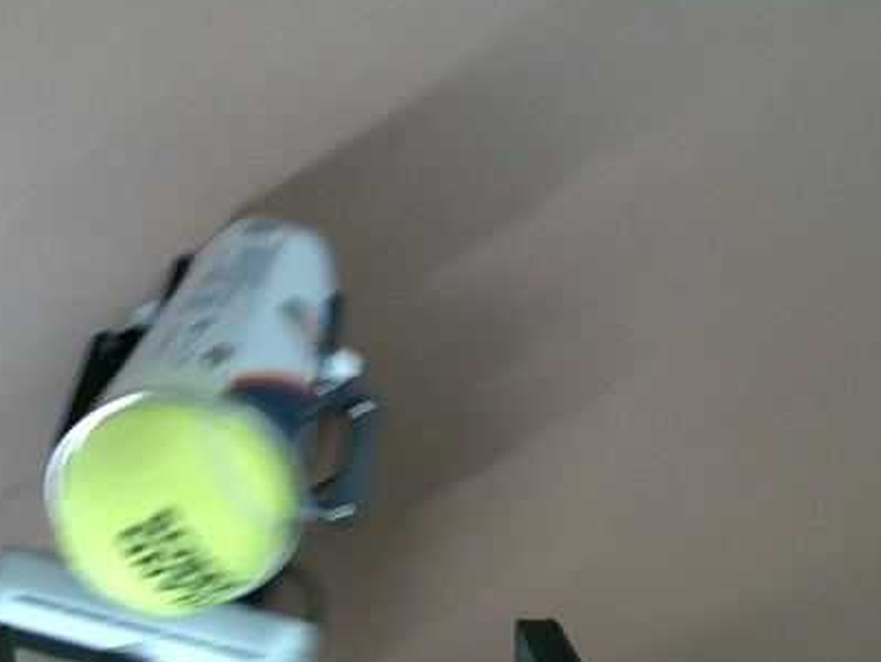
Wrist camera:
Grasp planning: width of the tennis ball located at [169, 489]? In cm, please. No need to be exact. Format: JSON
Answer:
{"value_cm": 8}
